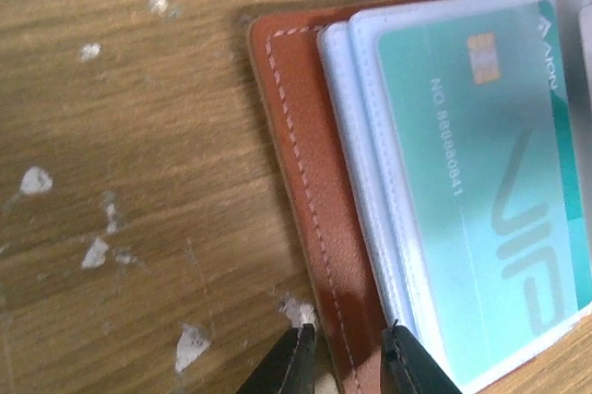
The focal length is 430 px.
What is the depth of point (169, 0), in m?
0.080
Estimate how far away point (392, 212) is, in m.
0.092
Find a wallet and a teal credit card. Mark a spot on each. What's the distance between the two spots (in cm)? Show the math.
Wallet: at (343, 255), depth ≈ 9.4 cm
Teal credit card: at (474, 82), depth ≈ 9.8 cm
Difference across the image ≈ 4.9 cm
Depth difference = 9.8 − 9.4 = 0.4 cm
Distance = √(difference across the image² + depth difference²) = √(4.9² + 0.4²) = 4.9 cm
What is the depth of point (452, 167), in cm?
9.8
